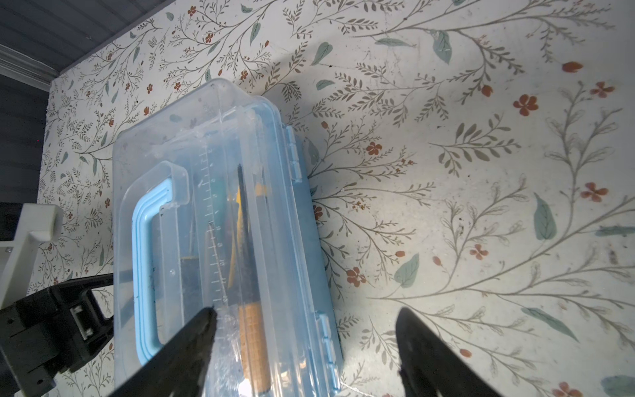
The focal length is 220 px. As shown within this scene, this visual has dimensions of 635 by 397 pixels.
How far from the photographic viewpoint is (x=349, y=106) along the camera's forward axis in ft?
0.828

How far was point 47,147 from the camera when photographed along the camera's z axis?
0.539 m

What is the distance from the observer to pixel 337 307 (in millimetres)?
232

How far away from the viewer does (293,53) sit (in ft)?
0.956

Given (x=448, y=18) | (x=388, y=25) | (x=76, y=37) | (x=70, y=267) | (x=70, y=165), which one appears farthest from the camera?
(x=76, y=37)

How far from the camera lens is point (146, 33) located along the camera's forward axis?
42.9cm

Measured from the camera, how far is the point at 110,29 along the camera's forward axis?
1.656 feet

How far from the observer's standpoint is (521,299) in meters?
0.177

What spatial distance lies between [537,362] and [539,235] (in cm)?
8.9

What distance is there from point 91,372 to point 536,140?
0.669 m

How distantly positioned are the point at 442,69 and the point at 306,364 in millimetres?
269

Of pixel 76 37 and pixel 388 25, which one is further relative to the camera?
pixel 76 37

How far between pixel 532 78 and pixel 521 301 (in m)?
0.175

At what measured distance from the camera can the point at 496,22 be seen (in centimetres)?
20.6

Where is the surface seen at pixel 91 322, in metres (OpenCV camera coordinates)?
(-0.190, 0.107, 0.197)

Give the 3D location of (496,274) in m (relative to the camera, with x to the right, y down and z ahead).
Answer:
(0.159, 0.063, 0.185)

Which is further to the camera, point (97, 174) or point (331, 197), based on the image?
point (97, 174)

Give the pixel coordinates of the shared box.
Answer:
(239, 137)
